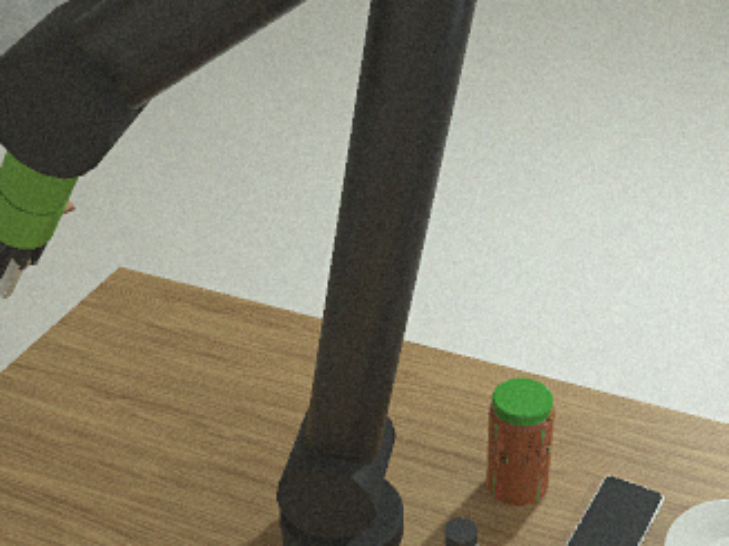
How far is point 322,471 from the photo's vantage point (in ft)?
3.562

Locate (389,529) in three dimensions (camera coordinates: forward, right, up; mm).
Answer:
(1167, 26, -274)

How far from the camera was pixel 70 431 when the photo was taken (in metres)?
1.370

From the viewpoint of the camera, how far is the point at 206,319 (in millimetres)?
1548

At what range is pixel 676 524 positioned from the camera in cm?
116.8

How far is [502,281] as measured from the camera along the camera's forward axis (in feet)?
9.237

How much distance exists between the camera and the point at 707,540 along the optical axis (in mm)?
1169

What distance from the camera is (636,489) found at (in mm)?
1234

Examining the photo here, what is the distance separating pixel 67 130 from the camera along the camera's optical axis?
868mm
